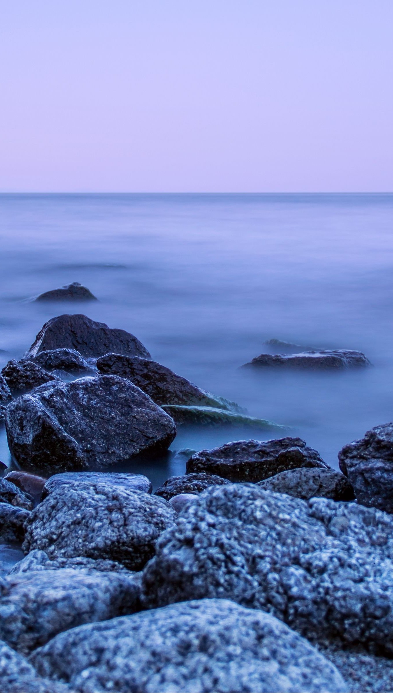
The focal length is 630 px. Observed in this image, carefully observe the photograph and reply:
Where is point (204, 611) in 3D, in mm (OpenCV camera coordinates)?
(25, 838, 1999)

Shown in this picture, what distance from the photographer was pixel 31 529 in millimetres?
3301

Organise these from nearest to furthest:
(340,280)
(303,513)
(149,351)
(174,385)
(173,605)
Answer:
(173,605) → (303,513) → (174,385) → (149,351) → (340,280)

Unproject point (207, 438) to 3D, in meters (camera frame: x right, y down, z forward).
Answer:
(0.11, 0.94, 6.44)

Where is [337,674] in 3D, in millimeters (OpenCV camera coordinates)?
(417, 975, 1880)

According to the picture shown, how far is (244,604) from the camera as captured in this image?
2.21m

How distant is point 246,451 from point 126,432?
111cm

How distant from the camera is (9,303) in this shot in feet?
48.0

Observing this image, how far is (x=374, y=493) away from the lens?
402cm

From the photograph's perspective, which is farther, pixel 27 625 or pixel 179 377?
pixel 179 377

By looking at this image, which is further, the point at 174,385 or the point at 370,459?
the point at 174,385

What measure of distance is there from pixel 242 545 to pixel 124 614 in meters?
0.49

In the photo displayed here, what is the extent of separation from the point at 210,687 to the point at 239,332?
422 inches

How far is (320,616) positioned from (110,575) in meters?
0.79

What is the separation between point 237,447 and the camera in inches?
205

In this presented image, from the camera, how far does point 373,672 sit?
206cm

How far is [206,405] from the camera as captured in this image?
7.15m

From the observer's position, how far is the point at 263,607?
2201mm

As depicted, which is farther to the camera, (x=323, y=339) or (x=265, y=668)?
(x=323, y=339)

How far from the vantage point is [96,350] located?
8.97m

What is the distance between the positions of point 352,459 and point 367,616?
86.3 inches

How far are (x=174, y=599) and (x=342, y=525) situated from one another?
734 millimetres

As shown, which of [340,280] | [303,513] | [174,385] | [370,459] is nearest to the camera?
[303,513]
